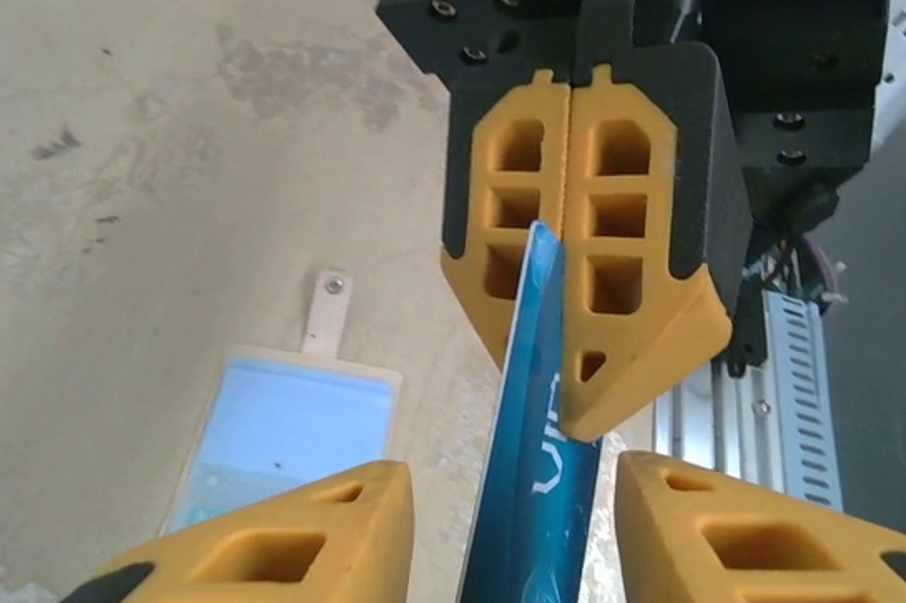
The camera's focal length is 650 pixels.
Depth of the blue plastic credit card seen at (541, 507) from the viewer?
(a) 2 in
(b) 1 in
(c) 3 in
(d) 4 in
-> d
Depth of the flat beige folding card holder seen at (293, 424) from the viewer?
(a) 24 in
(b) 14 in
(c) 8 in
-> b
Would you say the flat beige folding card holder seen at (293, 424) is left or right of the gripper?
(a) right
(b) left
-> b
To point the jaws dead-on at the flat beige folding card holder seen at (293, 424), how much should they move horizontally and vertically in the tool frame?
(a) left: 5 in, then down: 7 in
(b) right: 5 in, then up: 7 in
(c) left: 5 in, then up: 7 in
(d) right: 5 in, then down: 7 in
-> a
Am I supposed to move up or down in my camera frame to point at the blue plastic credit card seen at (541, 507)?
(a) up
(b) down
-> b
